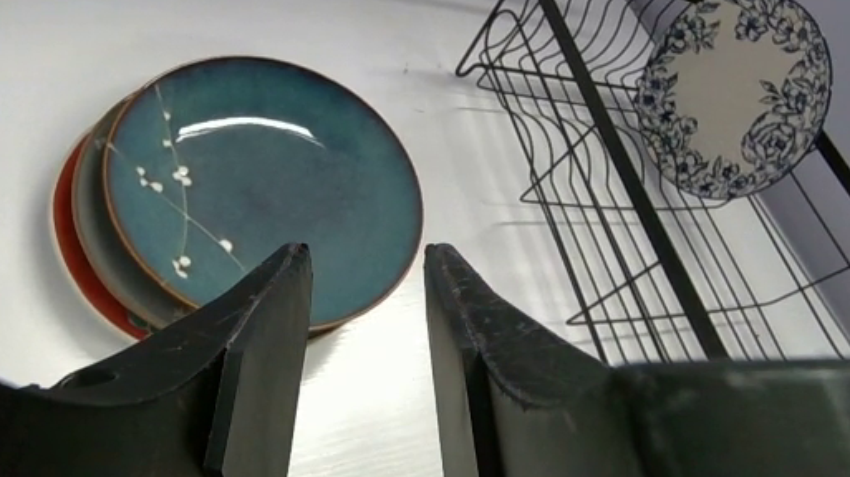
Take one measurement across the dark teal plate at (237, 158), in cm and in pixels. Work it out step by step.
Physical size: about 20.8 cm
Edges: (103, 157), (422, 219)
Apparent size = sqrt((422 - 103)^2 + (219 - 157)^2) = 325 px
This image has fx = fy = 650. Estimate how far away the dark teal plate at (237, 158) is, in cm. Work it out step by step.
Distance from the camera = focal length * physical size / apparent size = 650 * 20.8 / 325 = 41.6 cm
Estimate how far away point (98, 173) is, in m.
0.39
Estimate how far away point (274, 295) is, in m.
0.11
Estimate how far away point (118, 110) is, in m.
0.41
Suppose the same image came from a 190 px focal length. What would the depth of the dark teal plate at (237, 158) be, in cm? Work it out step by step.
Distance from the camera = focal length * physical size / apparent size = 190 * 20.8 / 325 = 12.2 cm
